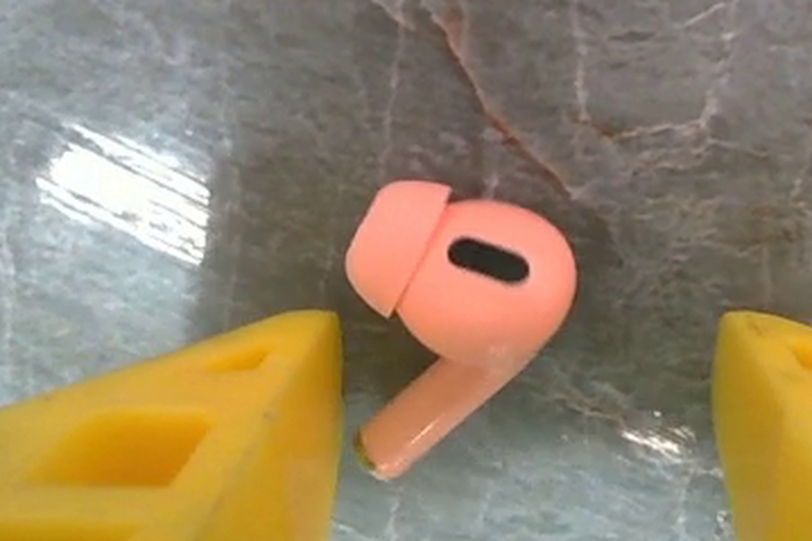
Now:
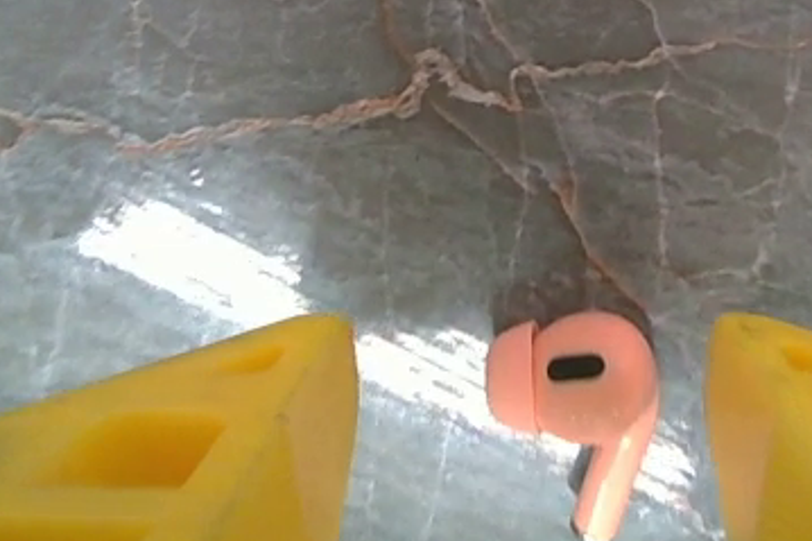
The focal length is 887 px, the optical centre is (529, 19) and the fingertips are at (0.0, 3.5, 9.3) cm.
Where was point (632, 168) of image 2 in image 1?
out of view
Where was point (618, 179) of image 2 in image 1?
[521, 8]
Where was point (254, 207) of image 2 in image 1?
[53, 55]
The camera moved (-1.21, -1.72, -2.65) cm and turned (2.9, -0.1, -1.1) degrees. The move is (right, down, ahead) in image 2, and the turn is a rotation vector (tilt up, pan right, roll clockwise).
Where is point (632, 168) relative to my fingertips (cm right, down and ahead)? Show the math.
In image 1: out of view, so can't triangulate
Estimated depth ≈ 11.3 cm
Right of the camera = (x − centre x) × depth / focal length = (632 − 529) × 11.3 / 887 = 1.3 cm
Down from the camera = (y − centre y) × depth / focal length = (168 − 19) × 11.3 / 887 = 1.9 cm
From the fingertips = (right, down, depth) − fingertips = (1.3, 1.9, 11.3) − (0.0, 3.5, 9.3) = (1.3, -1.6, 2.0) cm
Would the fingertips close on that exact spot? no
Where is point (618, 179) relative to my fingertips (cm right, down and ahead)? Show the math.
In image 1: (521, 8)
Lens distortion: small
With the camera's turn undone = (521, 8) rotated by (-2.9, 0.1, 1.1) degrees = (522, 53)
Parallax in y = 53 − 179 = -126 px
Pixels from centre = 53 − 19 = 34 px
Depth = (focal length × move down − pixels from centre × move ahead) / parallax = (887 × (-1.72) − 34 × (-2.65)) / (-126) = (-1525.64 − (-90.1)) / (-126) = -1435.54 / (-126) = 11.4 cm
Right of the camera = (x − centre x) × depth / focal length = (618 − 529) × 11.4 / 887 = 1.1 cm
Down from the camera = (y − centre y) × depth / focal length = (179 − 19) × 11.4 / 887 = 2.1 cm
From the fingertips = (right, down, depth) − fingertips = (1.1, 2.1, 11.4) − (0.0, 3.5, 9.3) = (1.1, -1.4, 2.1) cm
Would the fingertips close on that exact spot? no
